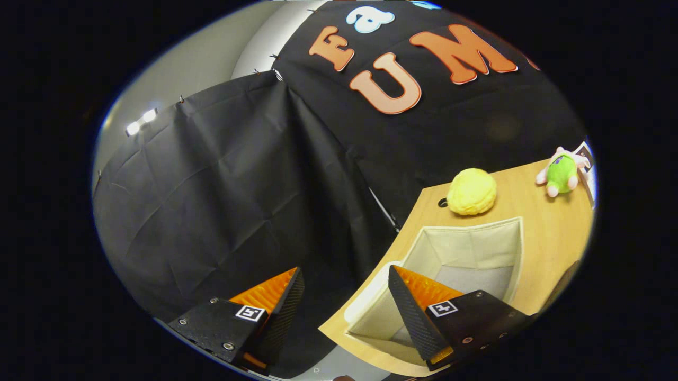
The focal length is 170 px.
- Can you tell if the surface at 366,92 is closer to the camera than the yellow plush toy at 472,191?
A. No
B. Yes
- A.
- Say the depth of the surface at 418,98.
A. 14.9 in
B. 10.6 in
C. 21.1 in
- C.
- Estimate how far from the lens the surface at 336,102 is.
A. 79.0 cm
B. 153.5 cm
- A.
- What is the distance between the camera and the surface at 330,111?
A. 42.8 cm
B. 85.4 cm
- B.
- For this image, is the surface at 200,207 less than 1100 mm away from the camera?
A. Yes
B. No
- A.
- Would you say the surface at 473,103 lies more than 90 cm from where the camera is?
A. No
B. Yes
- A.
